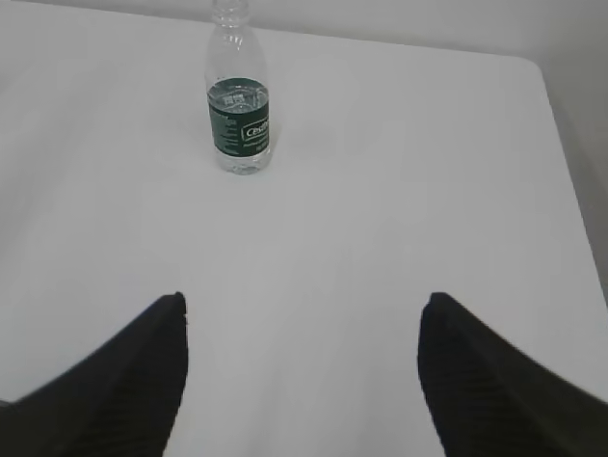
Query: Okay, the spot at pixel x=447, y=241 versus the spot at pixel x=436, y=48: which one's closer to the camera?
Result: the spot at pixel x=447, y=241
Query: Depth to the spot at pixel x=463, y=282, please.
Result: 425 millimetres
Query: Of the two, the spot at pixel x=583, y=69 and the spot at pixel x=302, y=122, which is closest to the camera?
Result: the spot at pixel x=302, y=122
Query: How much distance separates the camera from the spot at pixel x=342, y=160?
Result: 525 millimetres
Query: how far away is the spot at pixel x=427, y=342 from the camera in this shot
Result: 113 millimetres
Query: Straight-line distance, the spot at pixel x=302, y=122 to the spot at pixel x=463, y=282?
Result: 268 millimetres
